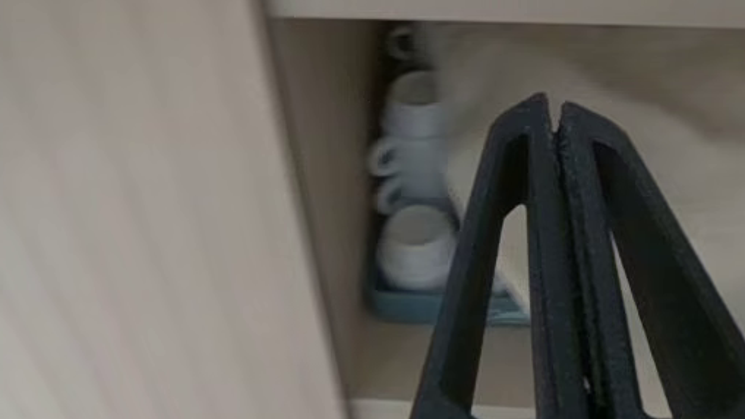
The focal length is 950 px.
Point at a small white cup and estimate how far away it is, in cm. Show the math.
Location: (416, 251)
Opposite edges: (406, 289), (425, 206)
Span in the image = sqrt((425 - 406)^2 + (289 - 206)^2) = 85 px
True span: about 7.3 cm
Depth = focal length * true span / span in the image = 950 * 7.3 / 85 = 81.6 cm
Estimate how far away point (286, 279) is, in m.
0.666
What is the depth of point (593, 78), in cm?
77.4
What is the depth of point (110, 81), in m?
0.555
